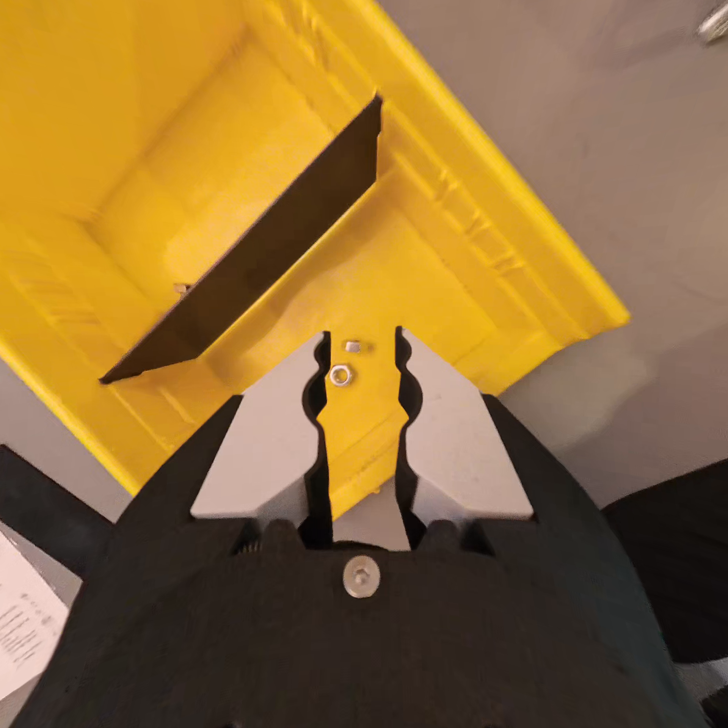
Depth check: which is nearer the camera, the surface at 680,149 or the surface at 109,232?

surface at 680,149

Depth estimate for the surface at 48,466, please. (in cm)

28.8

So how far is the surface at 48,466 from the surface at 345,170 in cm?

37.2

If I drew a straight line from the surface at 726,171 to the surface at 109,232, how long would it be in cm?

42.3

I'm trying to figure out if the surface at 345,170 or the surface at 698,584 is closer to the camera. Which?

surface at 345,170

What's the z-distance of the surface at 462,299 from the camera in cm?

21.5

the surface at 726,171 further than 50 cm from cam
Answer yes or no.

No.

